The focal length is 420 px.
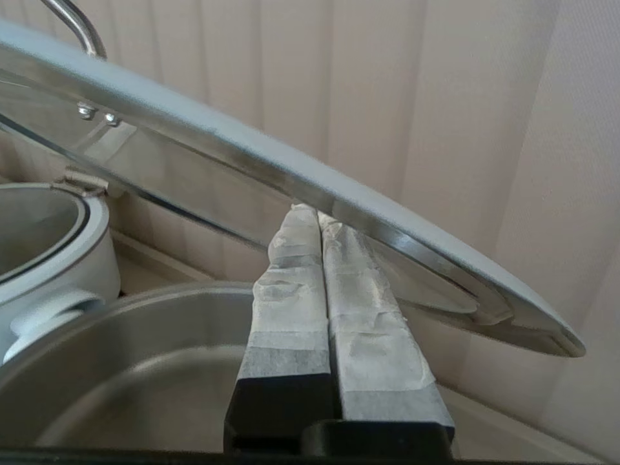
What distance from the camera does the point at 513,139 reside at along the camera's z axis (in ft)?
1.00

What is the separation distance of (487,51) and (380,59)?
81mm

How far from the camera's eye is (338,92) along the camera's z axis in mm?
364

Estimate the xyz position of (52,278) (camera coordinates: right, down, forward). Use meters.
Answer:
(-0.264, 0.047, 0.400)

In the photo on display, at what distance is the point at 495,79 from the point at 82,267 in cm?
43.3

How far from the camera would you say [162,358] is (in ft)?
1.27

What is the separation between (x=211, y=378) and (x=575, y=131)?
13.69 inches

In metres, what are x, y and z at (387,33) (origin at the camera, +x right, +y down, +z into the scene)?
(0.059, -0.156, 0.324)

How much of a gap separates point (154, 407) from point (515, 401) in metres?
0.32

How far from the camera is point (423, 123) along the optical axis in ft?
1.10

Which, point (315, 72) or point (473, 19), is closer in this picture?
point (473, 19)

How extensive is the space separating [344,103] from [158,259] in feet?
1.22

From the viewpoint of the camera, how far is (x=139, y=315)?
369 millimetres

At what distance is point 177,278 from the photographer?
0.56 m

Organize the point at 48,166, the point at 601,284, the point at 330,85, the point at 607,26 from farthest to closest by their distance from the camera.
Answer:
the point at 48,166, the point at 330,85, the point at 601,284, the point at 607,26

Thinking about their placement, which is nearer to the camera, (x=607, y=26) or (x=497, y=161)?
(x=607, y=26)

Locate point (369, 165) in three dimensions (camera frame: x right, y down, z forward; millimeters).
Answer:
(52, -60, 373)

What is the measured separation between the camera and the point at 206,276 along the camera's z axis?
0.55 meters

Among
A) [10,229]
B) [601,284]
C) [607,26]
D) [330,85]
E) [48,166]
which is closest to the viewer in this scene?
[607,26]

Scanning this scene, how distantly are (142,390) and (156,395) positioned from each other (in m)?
0.01

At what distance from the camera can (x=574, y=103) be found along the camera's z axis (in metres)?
0.28

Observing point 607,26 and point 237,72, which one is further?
point 237,72

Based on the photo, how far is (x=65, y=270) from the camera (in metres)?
0.41
